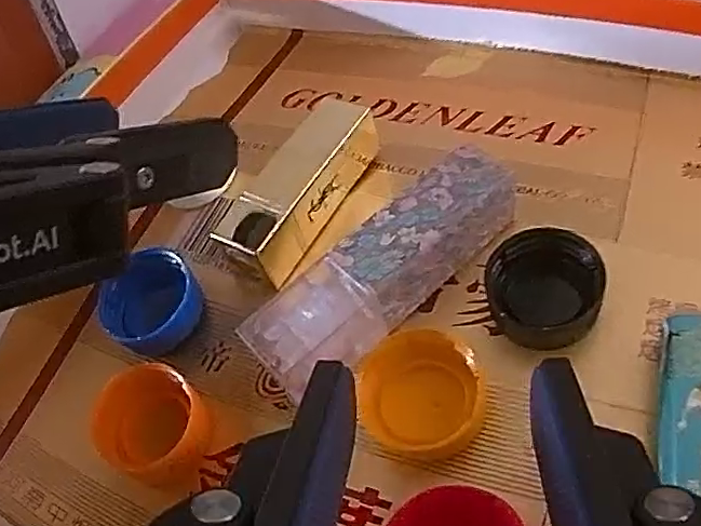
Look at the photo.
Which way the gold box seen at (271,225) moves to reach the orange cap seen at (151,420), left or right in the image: left.
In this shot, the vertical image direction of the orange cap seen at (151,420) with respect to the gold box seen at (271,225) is down.
